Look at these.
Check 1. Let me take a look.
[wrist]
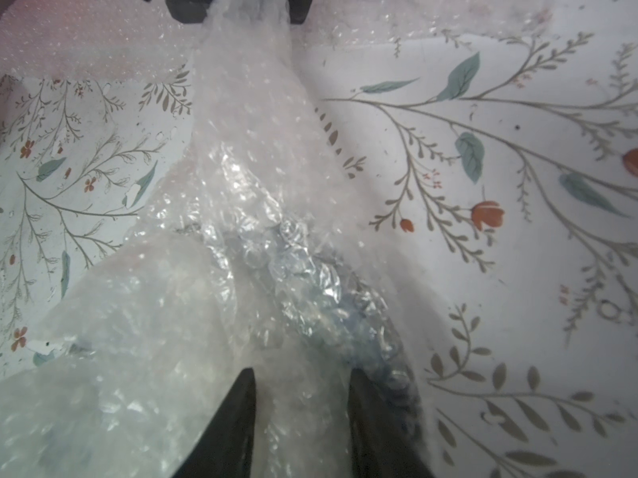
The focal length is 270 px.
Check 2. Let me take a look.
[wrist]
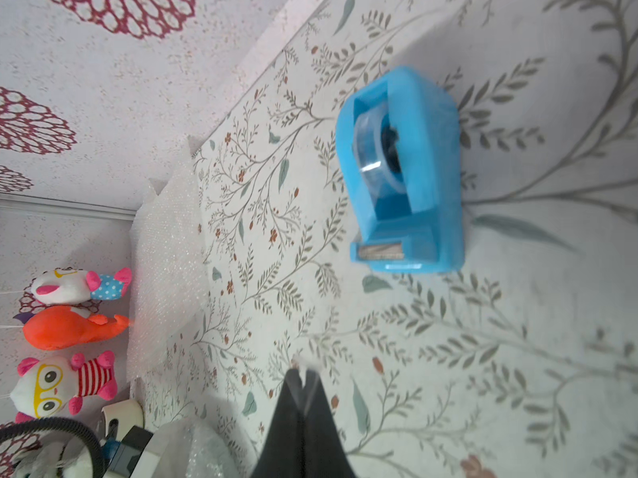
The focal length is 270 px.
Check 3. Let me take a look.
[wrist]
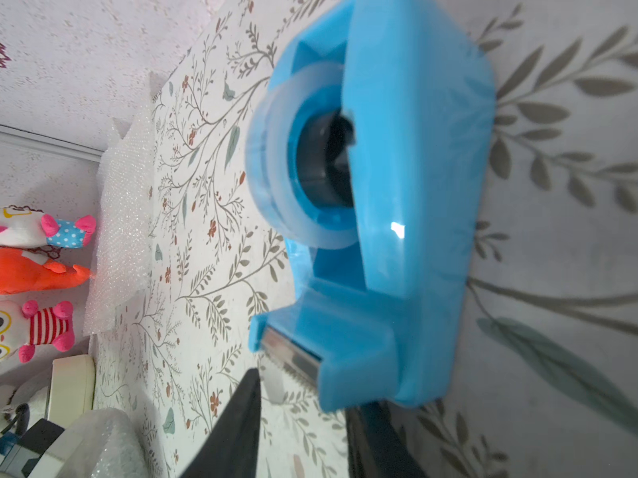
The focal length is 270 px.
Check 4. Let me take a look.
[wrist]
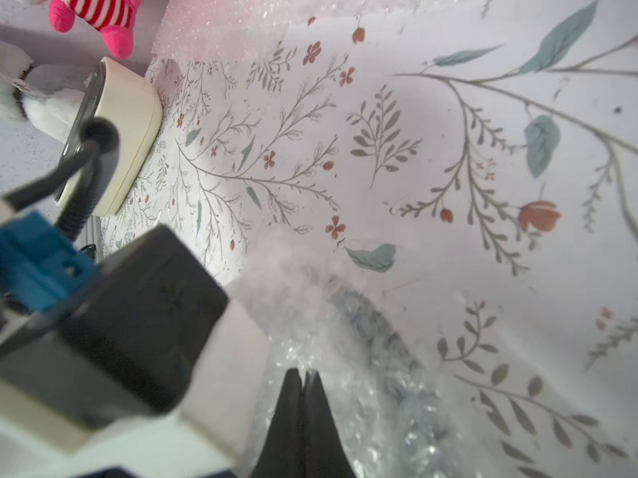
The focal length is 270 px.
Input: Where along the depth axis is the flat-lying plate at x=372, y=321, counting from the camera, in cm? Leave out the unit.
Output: 13.4
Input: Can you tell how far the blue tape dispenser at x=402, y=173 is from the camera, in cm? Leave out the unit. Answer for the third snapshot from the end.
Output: 13.7
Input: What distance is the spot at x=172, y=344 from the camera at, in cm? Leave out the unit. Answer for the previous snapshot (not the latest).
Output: 24.5
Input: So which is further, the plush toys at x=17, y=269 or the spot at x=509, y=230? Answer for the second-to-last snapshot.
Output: plush toys at x=17, y=269
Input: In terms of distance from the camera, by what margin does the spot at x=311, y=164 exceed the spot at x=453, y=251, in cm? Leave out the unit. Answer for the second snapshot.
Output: 10.1
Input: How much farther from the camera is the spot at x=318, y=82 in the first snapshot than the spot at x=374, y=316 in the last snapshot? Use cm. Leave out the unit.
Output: 2.2
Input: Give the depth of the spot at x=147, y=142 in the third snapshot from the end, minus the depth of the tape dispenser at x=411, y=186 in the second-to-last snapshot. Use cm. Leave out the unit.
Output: 43.9
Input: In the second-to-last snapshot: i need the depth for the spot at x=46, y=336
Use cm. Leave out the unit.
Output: 60.7
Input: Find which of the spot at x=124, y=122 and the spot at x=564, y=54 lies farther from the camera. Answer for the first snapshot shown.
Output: spot at x=124, y=122
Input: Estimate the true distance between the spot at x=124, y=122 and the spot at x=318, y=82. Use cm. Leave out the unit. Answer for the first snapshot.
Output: 15.7
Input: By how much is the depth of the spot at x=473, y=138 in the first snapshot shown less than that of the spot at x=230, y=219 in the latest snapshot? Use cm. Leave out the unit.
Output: 9.6
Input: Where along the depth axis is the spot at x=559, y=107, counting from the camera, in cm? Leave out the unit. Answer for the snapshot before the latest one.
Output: 6.9
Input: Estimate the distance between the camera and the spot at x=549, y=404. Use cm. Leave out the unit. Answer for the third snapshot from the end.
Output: 12.1
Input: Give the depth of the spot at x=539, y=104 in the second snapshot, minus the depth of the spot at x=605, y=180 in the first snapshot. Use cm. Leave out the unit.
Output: 2.2
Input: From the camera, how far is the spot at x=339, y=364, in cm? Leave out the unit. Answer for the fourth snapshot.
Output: 14.1
